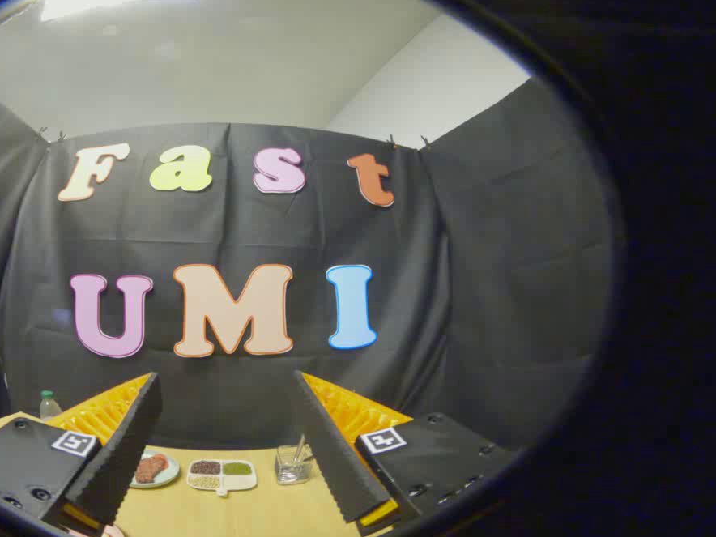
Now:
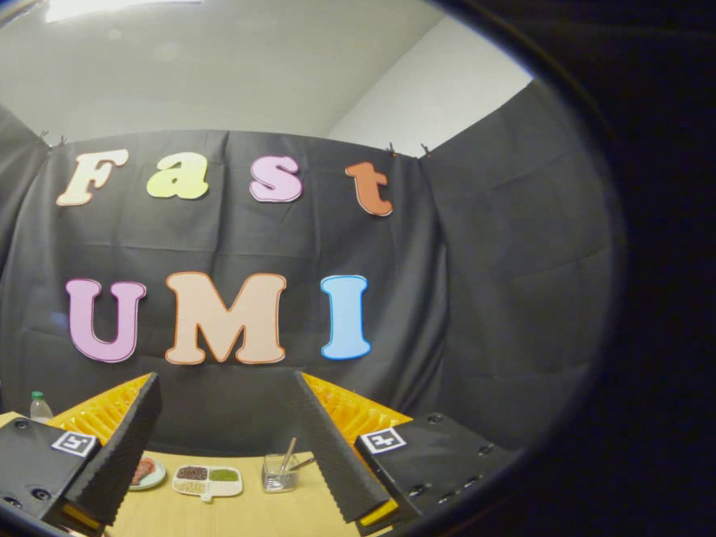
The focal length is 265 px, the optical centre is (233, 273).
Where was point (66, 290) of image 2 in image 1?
[70, 286]
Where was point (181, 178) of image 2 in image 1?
[184, 171]
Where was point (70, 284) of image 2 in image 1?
[75, 280]
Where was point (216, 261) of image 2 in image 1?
[222, 252]
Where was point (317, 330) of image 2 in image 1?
[324, 320]
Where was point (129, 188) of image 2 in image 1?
[131, 181]
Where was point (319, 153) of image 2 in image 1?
[321, 145]
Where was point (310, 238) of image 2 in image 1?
[315, 229]
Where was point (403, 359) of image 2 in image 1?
[409, 348]
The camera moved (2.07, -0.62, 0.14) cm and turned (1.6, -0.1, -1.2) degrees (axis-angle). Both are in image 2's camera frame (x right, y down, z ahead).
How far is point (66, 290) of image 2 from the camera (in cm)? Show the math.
Match in image 1: (70, 286)
Lens distortion: too large to triangulate
Depth ~ 73.4 cm
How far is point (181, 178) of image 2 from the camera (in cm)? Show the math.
Match in image 1: (184, 171)
Lens distortion: too large to triangulate
Depth ~ 82.8 cm
